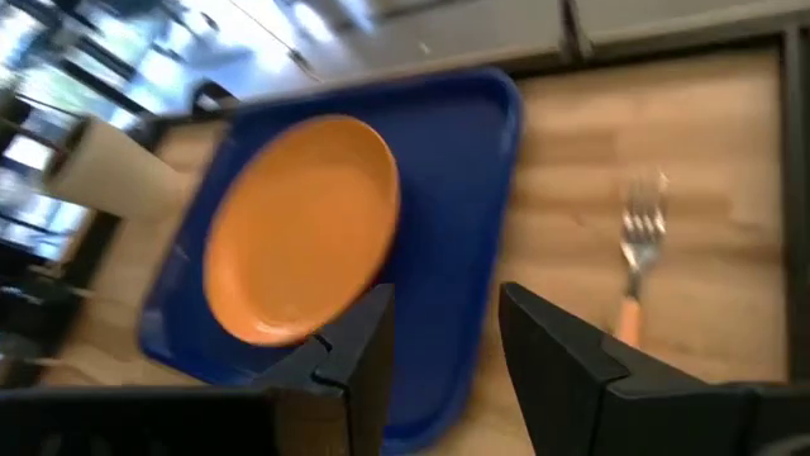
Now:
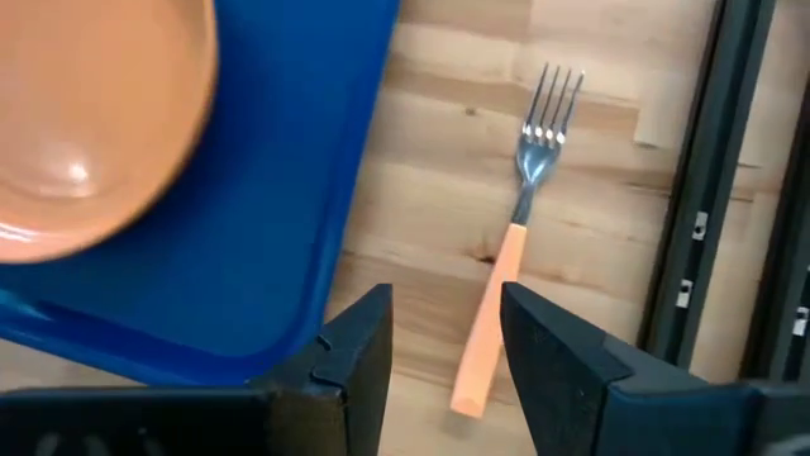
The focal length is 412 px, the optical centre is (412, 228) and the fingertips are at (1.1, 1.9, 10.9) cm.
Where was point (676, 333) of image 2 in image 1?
out of view
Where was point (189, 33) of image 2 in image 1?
[380, 190]
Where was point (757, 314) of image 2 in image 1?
out of view
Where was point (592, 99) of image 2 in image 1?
[684, 197]
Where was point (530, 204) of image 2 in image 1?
[640, 284]
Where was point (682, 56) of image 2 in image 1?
[763, 151]
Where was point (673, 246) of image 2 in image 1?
[796, 306]
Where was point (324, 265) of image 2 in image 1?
[468, 342]
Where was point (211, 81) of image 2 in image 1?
[395, 216]
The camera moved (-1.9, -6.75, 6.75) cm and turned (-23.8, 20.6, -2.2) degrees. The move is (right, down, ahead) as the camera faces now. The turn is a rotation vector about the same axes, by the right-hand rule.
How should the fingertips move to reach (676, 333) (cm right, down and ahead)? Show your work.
In image 1: out of view, so can't triangulate
Depth by eye ≈ 21.2 cm
Right of the camera ≈ 13.8 cm
Down from the camera ≈ 5.5 cm
Offset = (right, down, depth) - fingertips = (13.8, 5.5, 21.2) - (1.1, 1.9, 10.9) = (12.7, 3.6, 10.3) cm
Would closing now pinch that exact spot? no
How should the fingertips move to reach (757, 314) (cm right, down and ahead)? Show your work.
In image 1: out of view, so can't triangulate
Depth by eye ≈ 21.4 cm
Right of the camera ≈ 18.2 cm
Down from the camera ≈ 4.6 cm
Offset = (right, down, depth) - fingertips = (18.2, 4.6, 21.4) - (1.1, 1.9, 10.9) = (17.1, 2.7, 10.5) cm
Would closing now pinch that exact spot? no
